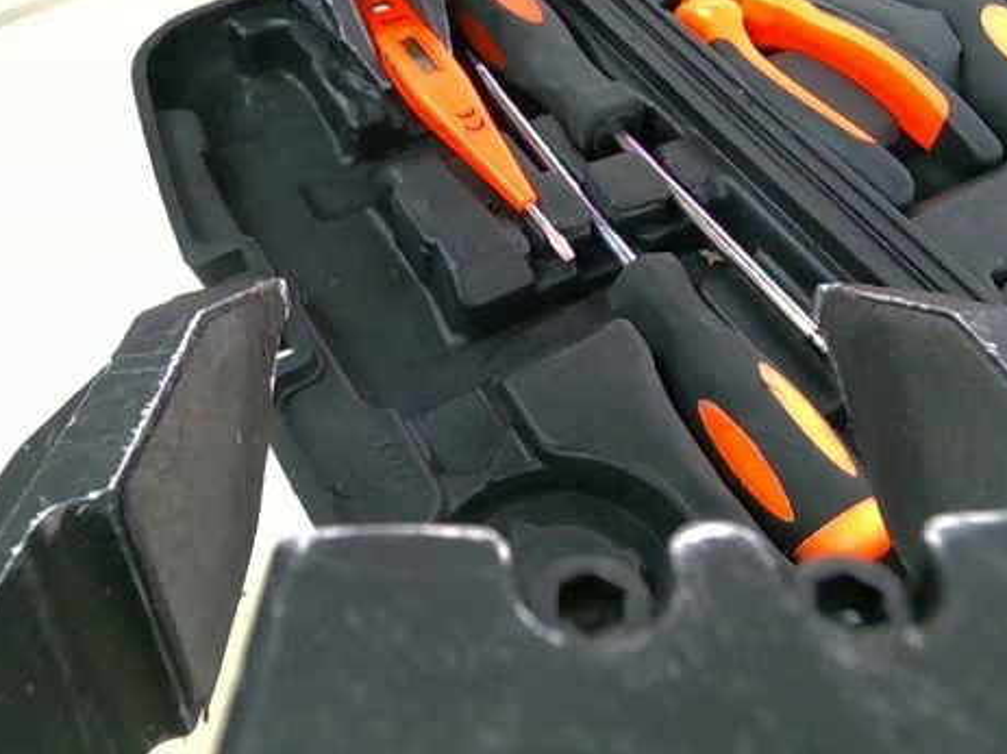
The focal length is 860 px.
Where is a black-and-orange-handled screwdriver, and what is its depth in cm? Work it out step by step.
Pixel: (431, 81)
Endpoints: (435, 133), (478, 100)
Span in pixels = sqrt((478 - 435)**2 + (133 - 100)**2) = 54 px
True span ~ 1.6 cm
Depth = focal length * true span / span in pixels = 860 * 1.6 / 54 = 25.5 cm
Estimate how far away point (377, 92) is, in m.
0.256
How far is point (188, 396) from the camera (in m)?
0.070
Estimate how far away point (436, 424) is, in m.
0.192
